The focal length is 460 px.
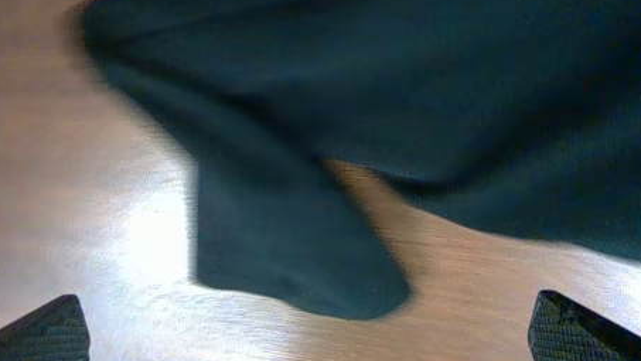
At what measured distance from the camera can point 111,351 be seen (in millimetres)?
330

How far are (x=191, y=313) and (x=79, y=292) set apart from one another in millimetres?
85

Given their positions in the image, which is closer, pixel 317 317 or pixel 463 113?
pixel 463 113

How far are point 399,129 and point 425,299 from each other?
0.092 metres

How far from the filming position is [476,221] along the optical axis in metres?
0.202

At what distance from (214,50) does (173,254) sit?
12.7 cm

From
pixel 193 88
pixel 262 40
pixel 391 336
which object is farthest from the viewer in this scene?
pixel 391 336

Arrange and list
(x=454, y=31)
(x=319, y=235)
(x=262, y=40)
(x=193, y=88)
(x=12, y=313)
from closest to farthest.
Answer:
(x=454, y=31), (x=262, y=40), (x=193, y=88), (x=319, y=235), (x=12, y=313)

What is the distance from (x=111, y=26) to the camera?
0.670ft

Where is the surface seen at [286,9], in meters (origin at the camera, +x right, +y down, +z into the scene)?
(-0.013, -0.068, 0.179)

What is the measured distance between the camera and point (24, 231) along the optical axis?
11.55 inches

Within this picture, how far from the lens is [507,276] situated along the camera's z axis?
21.3 cm

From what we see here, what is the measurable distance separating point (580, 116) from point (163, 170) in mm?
192

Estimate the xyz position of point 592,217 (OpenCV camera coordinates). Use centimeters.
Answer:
(11.0, 1.5, 18.7)

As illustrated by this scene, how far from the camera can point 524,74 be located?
0.552ft

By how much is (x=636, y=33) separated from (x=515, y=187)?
6.9 centimetres

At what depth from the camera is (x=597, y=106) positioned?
0.167 metres

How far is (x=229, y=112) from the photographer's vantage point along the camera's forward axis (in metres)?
0.209

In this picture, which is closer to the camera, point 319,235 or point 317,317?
point 319,235

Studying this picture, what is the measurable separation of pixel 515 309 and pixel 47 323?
200mm

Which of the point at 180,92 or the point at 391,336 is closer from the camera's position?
the point at 180,92

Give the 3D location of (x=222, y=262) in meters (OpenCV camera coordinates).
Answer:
(-0.054, 0.045, 0.257)

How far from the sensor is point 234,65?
0.198 meters
